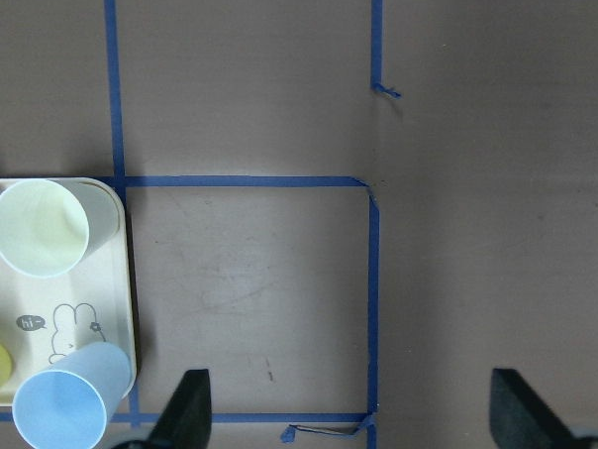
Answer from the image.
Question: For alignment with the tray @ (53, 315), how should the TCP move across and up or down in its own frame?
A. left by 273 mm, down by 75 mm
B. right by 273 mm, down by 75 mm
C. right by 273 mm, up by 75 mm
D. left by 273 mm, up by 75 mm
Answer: A

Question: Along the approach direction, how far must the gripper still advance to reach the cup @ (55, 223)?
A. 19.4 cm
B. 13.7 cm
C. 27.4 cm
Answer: C

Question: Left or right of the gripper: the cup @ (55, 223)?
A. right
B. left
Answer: B

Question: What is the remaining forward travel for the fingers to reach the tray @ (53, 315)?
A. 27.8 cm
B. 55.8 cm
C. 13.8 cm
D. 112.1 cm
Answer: A

